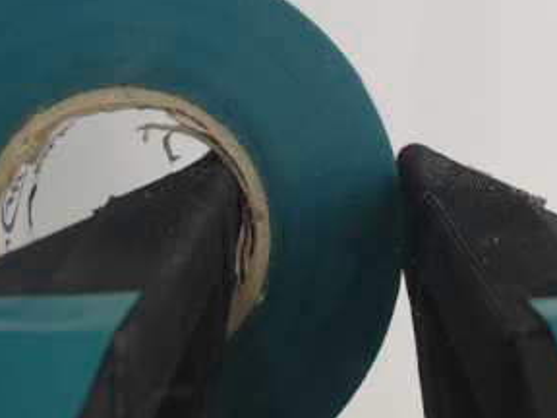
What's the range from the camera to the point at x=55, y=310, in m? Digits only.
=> 0.099
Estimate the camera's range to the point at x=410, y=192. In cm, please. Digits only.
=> 14.2
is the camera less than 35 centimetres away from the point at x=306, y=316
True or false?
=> True
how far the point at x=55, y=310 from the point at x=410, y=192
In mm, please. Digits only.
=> 56
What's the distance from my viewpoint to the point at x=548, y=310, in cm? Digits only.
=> 9.9
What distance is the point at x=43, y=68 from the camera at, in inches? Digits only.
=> 5.6
